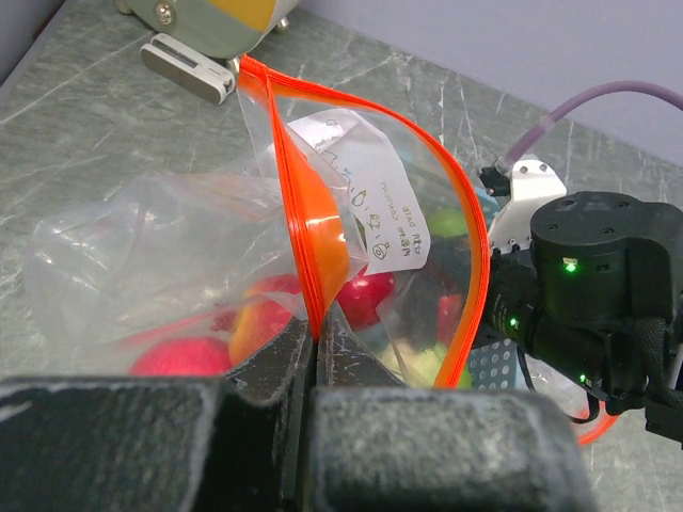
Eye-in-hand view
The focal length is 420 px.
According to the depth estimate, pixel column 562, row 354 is 0.262 metres from the camera.
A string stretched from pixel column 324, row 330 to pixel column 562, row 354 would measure 0.214 metres.
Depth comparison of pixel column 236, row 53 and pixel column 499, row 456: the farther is pixel column 236, row 53.
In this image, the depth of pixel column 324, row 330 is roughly 0.110 metres.
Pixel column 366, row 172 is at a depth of 0.209 metres.
